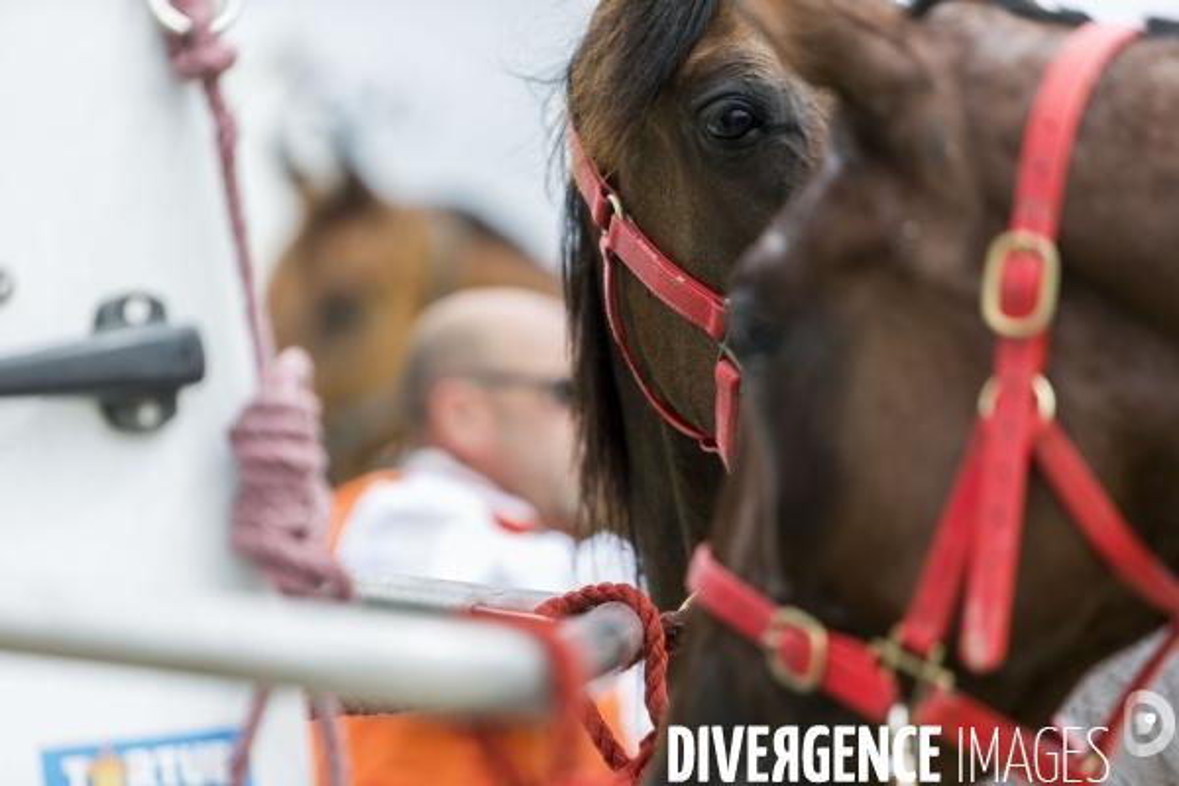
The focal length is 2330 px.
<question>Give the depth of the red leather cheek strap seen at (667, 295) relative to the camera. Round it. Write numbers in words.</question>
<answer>five feet</answer>
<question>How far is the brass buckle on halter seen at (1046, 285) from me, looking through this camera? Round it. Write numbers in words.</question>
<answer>four feet</answer>
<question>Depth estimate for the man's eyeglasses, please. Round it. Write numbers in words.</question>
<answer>eight feet</answer>
